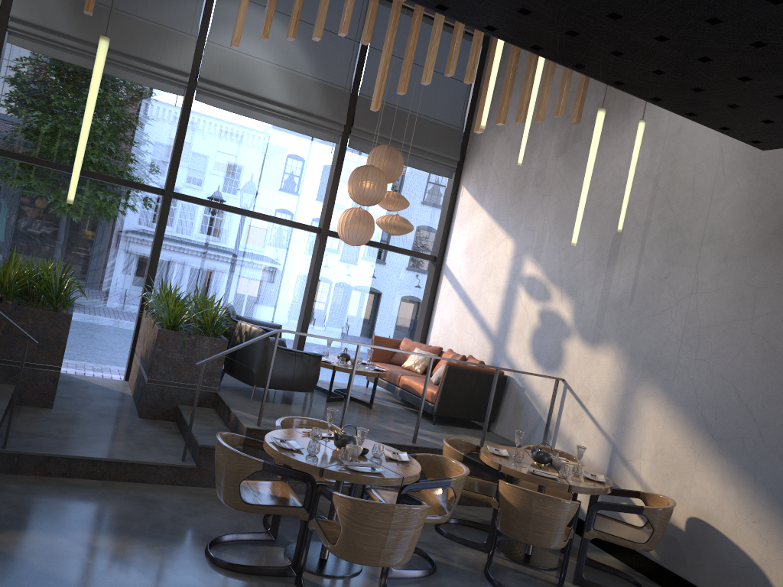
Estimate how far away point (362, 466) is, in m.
4.276
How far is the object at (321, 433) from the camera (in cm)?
499.8
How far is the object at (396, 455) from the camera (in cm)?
479.2
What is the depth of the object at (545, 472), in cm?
525.2
